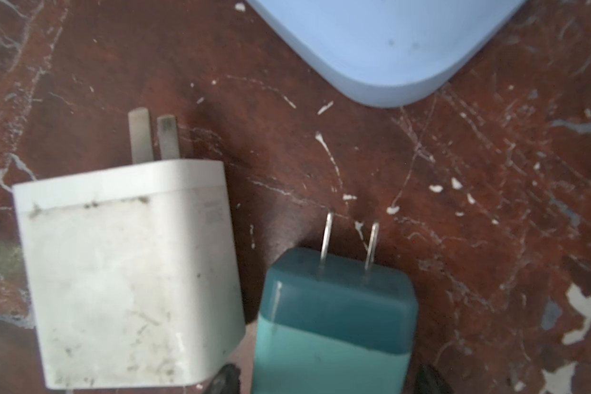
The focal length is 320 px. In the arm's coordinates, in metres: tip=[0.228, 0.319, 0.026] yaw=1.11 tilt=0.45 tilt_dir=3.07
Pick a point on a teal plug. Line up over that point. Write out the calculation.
Teal plug: pixel (339, 305)
Going straight down, the gripper lands at: (319, 380)
Gap right in the image ≈ 0.008 m
Gap up in the image ≈ 0.025 m
Image right, in the arm's axes = (cos(yaw), sin(yaw)) = (cos(1.11), sin(1.11)) = (0.445, 0.896)
Image up, in the arm's axes = (-sin(yaw), cos(yaw)) = (-0.896, 0.445)
Move = gap right * image right + gap up * image up = 0.008 * (0.445, 0.896) + 0.025 * (-0.896, 0.445) = (-0.019, 0.018) m
New position = tip + move = (0.228, 0.319) + (-0.019, 0.018) = (0.209, 0.337) m
Length of the move = sqrt((-0.019)^2 + 0.018^2) = 0.026 m
Already lined up (within 0.02 m)? 0.026 >= 0.02, so no
